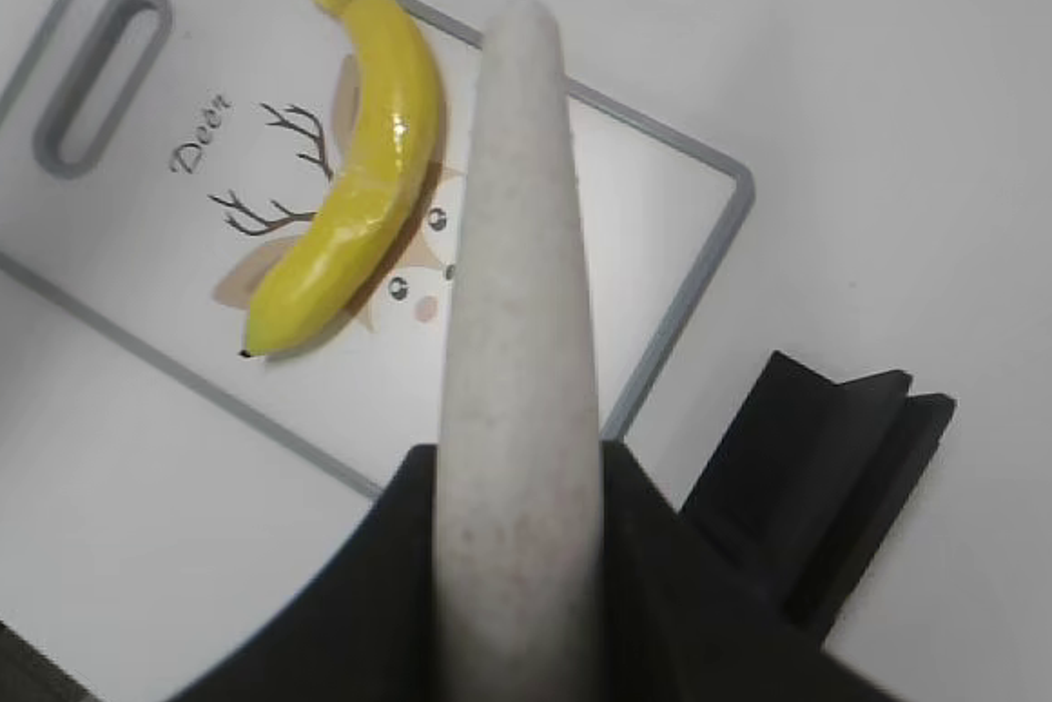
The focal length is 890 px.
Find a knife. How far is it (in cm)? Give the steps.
Location: (517, 200)
Opposite edges: (443, 397), (595, 397)
Apparent size = 595 - 443 = 152 px
Physical size ~ 1.8 cm
Depth = focal length * physical size / apparent size = 890 * 1.8 / 152 = 10.5 cm
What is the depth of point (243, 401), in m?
0.44
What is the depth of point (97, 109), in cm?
46.4
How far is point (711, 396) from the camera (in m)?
0.40
